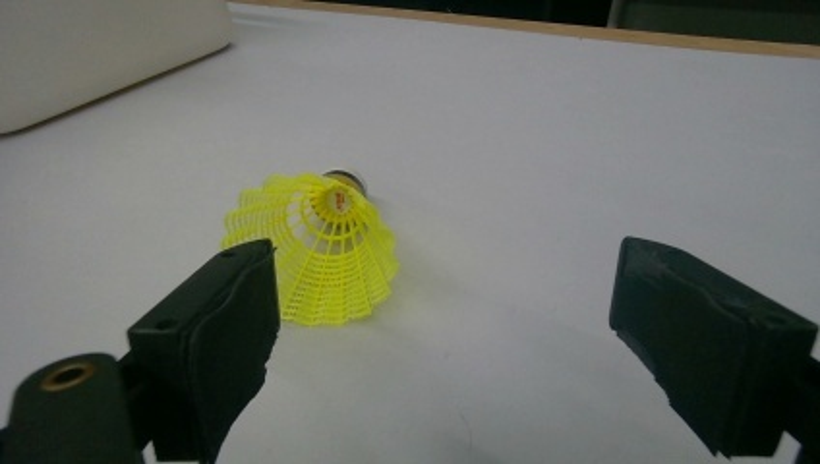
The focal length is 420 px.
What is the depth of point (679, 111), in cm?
27.4
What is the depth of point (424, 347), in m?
0.16
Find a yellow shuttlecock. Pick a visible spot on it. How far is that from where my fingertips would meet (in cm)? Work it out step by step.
Where the fingertips would meet: pixel (442, 256), depth ≈ 11.2 cm
Yellow shuttlecock: pixel (308, 211), depth ≈ 19.5 cm
Forward = object depth - fingertip depth = 19.5 - 11.2 = 8.3 cm
Right of the fingertips ≈ -5.6 cm
Down from the fingertips ≈ -1.6 cm
Straight-line distance = √(forward² + right² + down²) = √(8.3² + (-5.6)² + (-1.6)²) = 10.1 cm
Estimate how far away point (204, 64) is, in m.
0.40
